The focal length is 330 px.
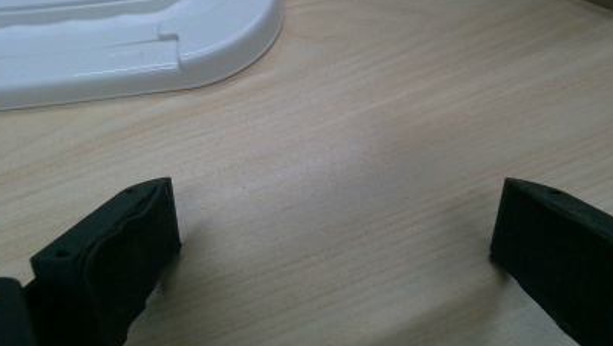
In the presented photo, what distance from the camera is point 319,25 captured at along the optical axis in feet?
0.469

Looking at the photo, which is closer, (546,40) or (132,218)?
(132,218)

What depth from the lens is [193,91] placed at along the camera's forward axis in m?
0.128

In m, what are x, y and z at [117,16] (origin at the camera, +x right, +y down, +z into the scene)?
(-0.078, -0.065, 0.137)

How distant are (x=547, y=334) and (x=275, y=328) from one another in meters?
0.074

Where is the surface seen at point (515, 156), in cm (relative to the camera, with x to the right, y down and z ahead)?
(7.2, -0.6, 11.4)

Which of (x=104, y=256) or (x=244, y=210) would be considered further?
(x=244, y=210)

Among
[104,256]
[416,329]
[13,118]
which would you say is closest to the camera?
[104,256]

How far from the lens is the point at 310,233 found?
0.338ft

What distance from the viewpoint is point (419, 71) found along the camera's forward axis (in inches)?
5.17

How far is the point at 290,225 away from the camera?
0.104 m

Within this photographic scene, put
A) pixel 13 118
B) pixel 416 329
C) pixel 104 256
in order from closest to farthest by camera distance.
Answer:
pixel 104 256, pixel 416 329, pixel 13 118

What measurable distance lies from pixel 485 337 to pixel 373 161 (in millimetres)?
60

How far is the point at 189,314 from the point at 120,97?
0.086 m

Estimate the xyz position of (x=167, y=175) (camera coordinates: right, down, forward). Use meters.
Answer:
(-0.047, 0.001, 0.113)

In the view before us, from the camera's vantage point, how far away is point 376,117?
0.122 m

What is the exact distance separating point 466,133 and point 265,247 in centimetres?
8.0

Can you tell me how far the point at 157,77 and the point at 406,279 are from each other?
11.1cm

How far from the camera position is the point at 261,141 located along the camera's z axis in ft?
0.387

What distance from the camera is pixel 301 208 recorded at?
10.7cm

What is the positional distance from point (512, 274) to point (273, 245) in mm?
64

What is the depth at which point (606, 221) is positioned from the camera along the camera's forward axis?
2.43 inches

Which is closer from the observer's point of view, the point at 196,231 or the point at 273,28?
the point at 196,231
